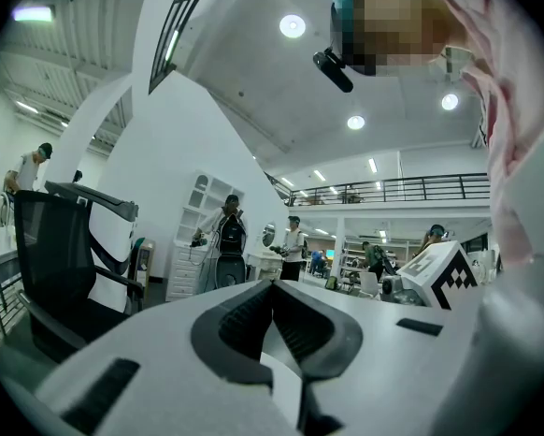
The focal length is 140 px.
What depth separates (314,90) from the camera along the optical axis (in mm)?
3569

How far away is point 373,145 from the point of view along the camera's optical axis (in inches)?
186.25

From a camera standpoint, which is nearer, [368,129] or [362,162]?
[368,129]

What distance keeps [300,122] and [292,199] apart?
3488 mm

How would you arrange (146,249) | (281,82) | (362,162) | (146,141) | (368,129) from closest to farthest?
(146,249)
(146,141)
(281,82)
(368,129)
(362,162)

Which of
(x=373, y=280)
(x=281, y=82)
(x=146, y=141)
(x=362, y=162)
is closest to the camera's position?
(x=146, y=141)

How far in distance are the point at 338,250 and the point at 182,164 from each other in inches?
185.15

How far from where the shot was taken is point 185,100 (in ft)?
5.894

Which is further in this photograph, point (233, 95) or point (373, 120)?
point (233, 95)

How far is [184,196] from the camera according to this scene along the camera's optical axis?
198.7 centimetres

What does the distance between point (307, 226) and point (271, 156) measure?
13.863 feet

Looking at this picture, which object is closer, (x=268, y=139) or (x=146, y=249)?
(x=146, y=249)

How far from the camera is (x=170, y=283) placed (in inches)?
55.78

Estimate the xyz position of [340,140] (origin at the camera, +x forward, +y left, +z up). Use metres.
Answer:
(5.231, -2.972, 3.289)

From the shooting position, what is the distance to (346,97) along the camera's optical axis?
11.294 feet

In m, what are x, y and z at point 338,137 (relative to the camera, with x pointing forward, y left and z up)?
(5.102, -2.837, 3.383)

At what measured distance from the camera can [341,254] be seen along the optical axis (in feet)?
14.080

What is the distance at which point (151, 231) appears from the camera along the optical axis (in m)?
1.667

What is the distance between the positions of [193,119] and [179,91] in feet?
2.159

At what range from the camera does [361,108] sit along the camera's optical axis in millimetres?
3564

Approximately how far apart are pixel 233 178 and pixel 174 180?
1.069 m

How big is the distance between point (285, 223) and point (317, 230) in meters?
3.381

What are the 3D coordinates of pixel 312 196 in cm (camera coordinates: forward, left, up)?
(612.9, -182.1, 93.4)
